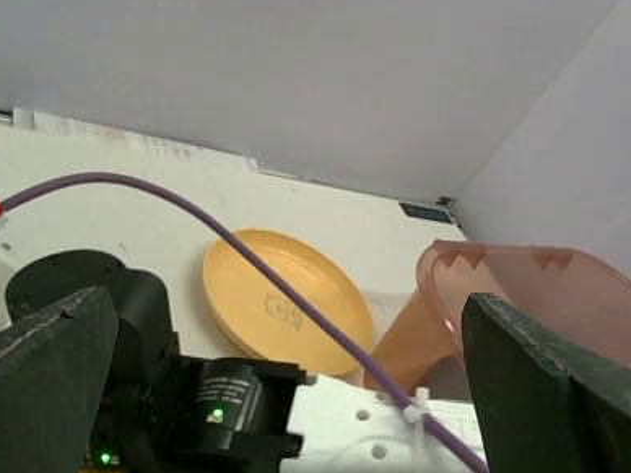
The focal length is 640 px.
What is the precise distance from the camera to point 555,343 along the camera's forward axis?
107 millimetres

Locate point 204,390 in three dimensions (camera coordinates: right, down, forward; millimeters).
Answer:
(-57, 78, 323)

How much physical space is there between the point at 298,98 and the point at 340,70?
68 millimetres

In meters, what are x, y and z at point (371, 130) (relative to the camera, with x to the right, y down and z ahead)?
(0.083, -0.158, 0.955)

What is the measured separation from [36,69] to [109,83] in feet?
0.270

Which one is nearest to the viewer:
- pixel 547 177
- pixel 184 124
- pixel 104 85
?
pixel 104 85

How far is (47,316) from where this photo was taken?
0.401ft

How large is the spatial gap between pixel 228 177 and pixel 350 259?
18.9cm

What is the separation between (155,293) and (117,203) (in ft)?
1.320

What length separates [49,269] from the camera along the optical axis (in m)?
0.304

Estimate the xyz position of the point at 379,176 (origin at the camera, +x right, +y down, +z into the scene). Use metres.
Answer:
(0.103, -0.097, 1.035)

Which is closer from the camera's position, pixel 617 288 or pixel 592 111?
pixel 617 288

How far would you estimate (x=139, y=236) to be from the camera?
0.657m

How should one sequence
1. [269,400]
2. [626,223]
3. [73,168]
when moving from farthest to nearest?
1. [626,223]
2. [73,168]
3. [269,400]

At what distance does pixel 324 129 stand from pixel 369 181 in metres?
0.150

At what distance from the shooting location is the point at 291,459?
0.974ft

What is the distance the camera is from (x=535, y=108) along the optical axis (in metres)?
1.036

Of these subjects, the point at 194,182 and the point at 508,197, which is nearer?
the point at 194,182

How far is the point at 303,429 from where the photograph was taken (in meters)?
0.307

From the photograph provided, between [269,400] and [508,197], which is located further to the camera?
[508,197]

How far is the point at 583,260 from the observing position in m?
0.789

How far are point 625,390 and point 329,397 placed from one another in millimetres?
249

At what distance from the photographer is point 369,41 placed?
83.8 cm
